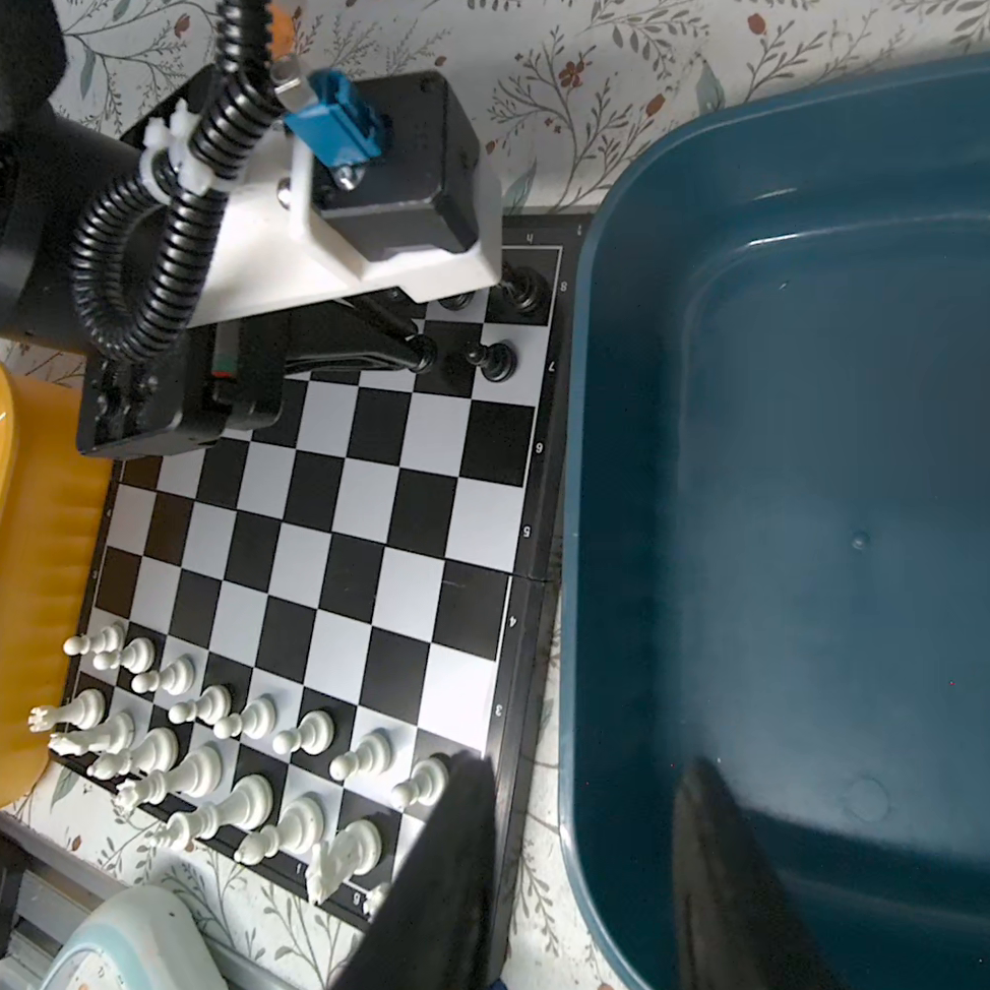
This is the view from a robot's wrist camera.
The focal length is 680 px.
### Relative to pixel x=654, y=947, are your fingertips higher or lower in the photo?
higher

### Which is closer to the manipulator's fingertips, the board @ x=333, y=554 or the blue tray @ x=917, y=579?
blue tray

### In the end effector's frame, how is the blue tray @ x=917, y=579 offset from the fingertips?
0.111 m to the right, 0.062 m down and 0.115 m forward

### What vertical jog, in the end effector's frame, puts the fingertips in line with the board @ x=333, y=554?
0.107 m down

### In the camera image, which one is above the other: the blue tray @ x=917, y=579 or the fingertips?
the blue tray @ x=917, y=579

